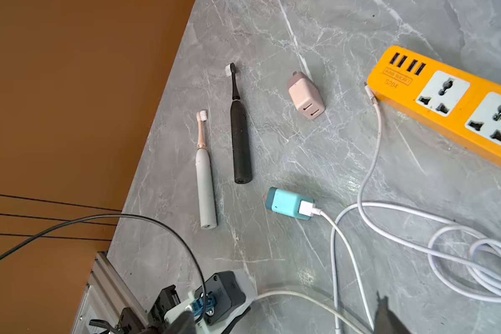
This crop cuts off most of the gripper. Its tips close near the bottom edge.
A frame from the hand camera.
Operator: What's the left/right, up/down, in/out move that gets the jaws onto the orange power strip at 492,119? Measure in inches. Leave out the unit. Positive means left and down and forward.
Robot: [-6.6, -0.6, 6.4]
Operator: How far should you strafe to line up with the teal adapter at 282,201? Measure in inches. Leave out the unit. Positive means left.
Robot: 0.3
Operator: How far is the beige adapter at 305,94 from the end effector fingertips? Measure in inches. Leave out the unit.
Robot: 11.4
Operator: How far must you still advance to be level with the teal adapter at 282,201? Measure in inches. Leave out the unit.
Robot: 9.0
Operator: How far is the black electric toothbrush at 243,175 in front of your fingers, counting only the gripper's forward direction? Measure in inches. Leave out the unit.
Robot: 12.0
